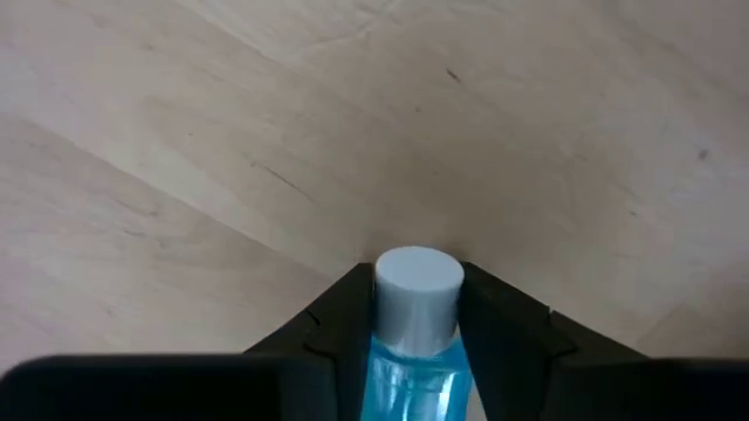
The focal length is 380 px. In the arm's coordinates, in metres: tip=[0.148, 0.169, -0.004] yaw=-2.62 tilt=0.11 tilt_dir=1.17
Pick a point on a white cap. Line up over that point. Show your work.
White cap: at (418, 284)
Where the gripper would land: (412, 277)
Gap right in the image ≈ 0.000 m
Gap up in the image ≈ 0.010 m
Image right, in the arm's axes = (cos(yaw), sin(yaw)) = (cos(-2.62), sin(-2.62)) = (-0.867, -0.498)
Image up, in the arm's axes = (-sin(yaw), cos(yaw)) = (0.498, -0.867)
Move = gap right × image right + gap up × image up = 0.000 × (-0.867, -0.498) + 0.010 × (0.498, -0.867) = (0.005, -0.009) m
Goal = tip + move = (0.148, 0.169) + (0.005, -0.009) = (0.153, 0.160) m
Distance to move = √(0.005² + (-0.009)²) = 0.010 m
Lined up already (within 0.02 m)? 0.010 < 0.02, so yes
